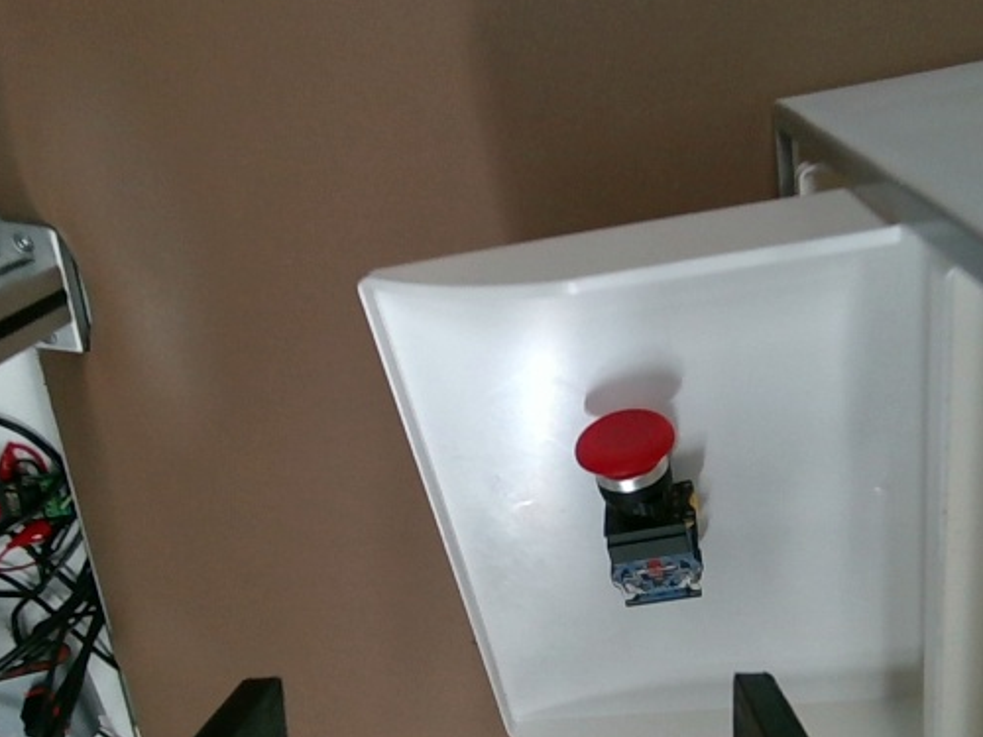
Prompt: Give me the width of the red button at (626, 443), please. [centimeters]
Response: approx. 3.9 cm

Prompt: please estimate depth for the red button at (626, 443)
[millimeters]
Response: approx. 291 mm

